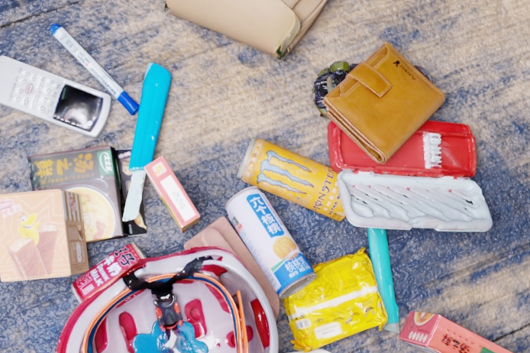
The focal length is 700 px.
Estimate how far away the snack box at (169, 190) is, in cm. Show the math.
Opposite edges: (151, 161), (192, 225)
Physical size across the line of sight ≈ 8.9 cm
Size in pixels = √((192 - 151)² + (225 - 161)²) = 76 px
Distance = focal length × physical size / size in pixels = 700 × 8.9 / 76 = 82.0 cm
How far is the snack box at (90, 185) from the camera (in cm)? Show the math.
Opposite edges: (32, 189), (129, 174)
Physical size across the line of sight ≈ 12.1 cm
Size in pixels = √((129 - 32)² + (189 - 174)²) = 98 px
Distance = focal length × physical size / size in pixels = 700 × 12.1 / 98 = 86.4 cm
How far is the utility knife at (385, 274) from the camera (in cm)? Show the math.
Opposite edges: (375, 228), (392, 332)
Physical size across the line of sight ≈ 13.7 cm
Size in pixels = √((392 - 375)² + (332 - 228)²) = 105 px
Distance = focal length × physical size / size in pixels = 700 × 13.7 / 105 = 91.3 cm
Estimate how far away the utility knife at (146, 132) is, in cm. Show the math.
Opposite edges: (160, 65), (129, 221)
Physical size across the line of sight ≈ 19.6 cm
Size in pixels = √((160 - 129)² + (221 - 65)²) = 159 px
Distance = focal length × physical size / size in pixels = 700 × 19.6 / 159 = 86.3 cm
